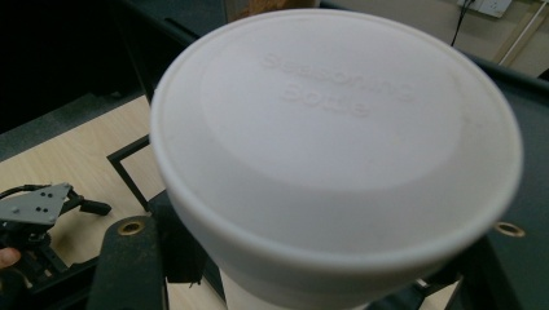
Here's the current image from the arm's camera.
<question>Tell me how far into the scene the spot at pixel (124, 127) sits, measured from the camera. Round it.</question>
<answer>Roughly 24 in</answer>
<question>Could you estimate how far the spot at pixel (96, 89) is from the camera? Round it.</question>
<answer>Roughly 52 in</answer>
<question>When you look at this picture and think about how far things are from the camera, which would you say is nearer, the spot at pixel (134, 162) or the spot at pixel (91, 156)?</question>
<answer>The spot at pixel (134, 162)</answer>
